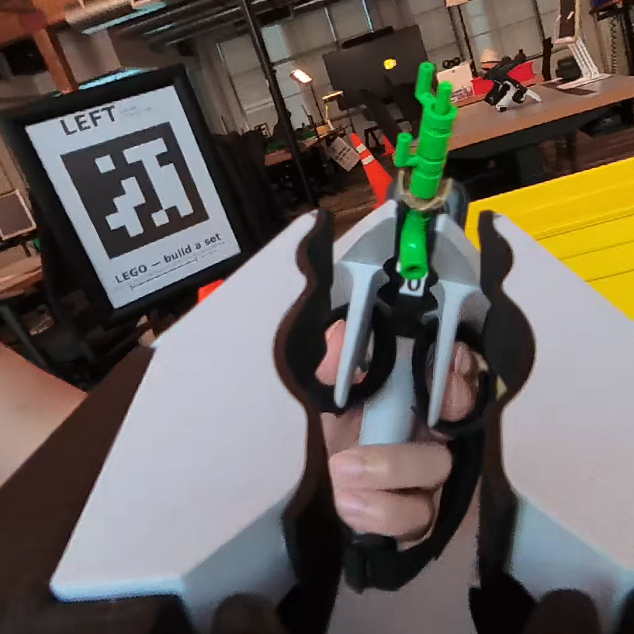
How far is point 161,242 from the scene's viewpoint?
0.946m

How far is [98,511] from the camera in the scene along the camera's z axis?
0.076 meters

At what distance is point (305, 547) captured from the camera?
0.078 m

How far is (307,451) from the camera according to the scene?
0.260 feet

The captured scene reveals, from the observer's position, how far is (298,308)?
0.104 meters

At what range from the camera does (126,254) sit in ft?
3.045

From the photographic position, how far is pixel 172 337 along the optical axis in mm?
101
